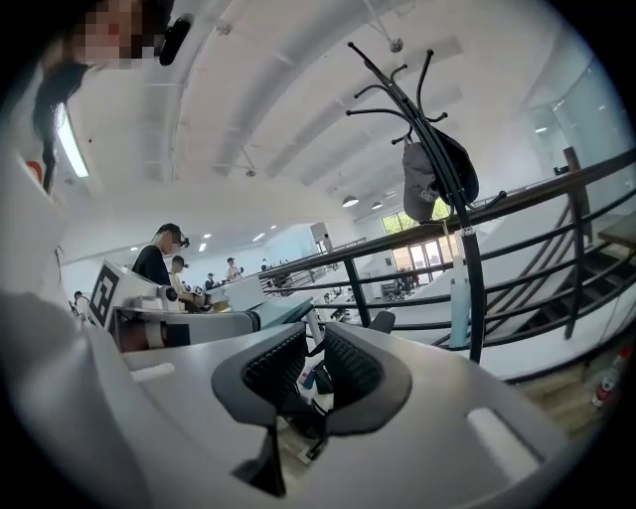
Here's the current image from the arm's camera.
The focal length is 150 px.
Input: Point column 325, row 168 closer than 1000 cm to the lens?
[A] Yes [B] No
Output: A
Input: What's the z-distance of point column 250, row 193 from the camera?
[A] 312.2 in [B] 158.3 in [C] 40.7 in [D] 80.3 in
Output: B
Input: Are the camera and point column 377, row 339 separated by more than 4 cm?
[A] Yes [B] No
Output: A
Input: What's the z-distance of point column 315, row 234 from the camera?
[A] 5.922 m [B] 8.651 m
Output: A
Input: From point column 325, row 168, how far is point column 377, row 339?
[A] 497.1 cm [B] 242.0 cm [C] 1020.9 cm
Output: A
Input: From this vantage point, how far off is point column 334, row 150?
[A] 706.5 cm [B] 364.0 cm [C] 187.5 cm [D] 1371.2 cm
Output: B
